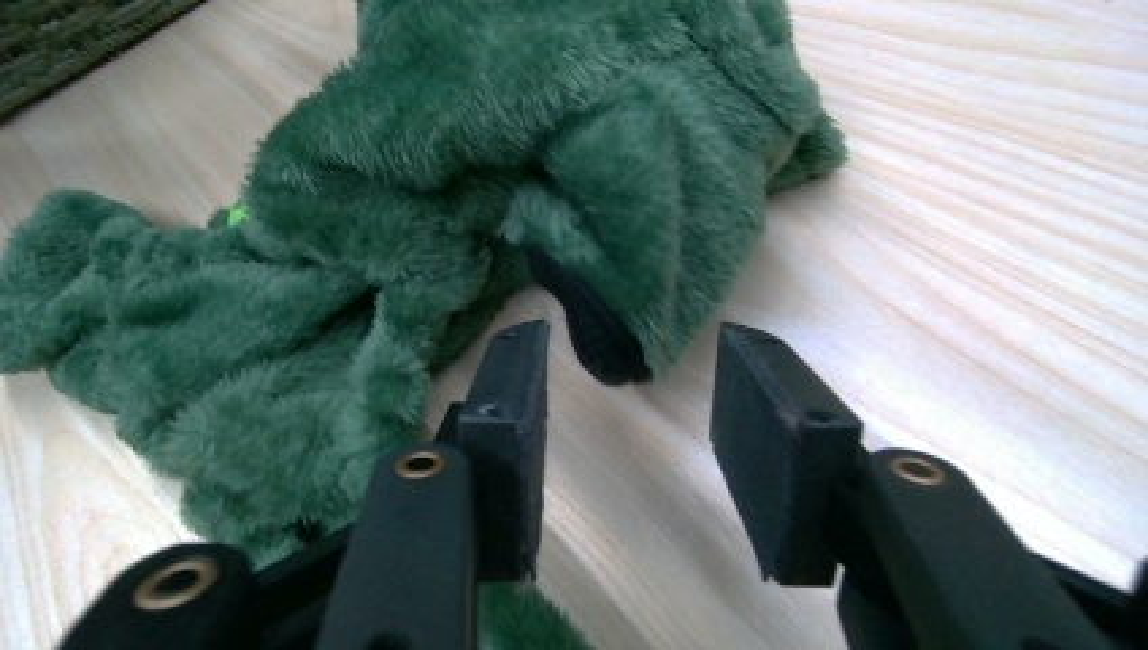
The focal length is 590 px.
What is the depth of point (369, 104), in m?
0.14
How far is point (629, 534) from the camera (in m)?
0.13
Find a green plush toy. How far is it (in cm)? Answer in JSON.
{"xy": [548, 142], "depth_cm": 13.4}
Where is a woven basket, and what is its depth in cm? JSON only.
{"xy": [60, 33], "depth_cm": 26.7}
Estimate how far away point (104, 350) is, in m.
0.16
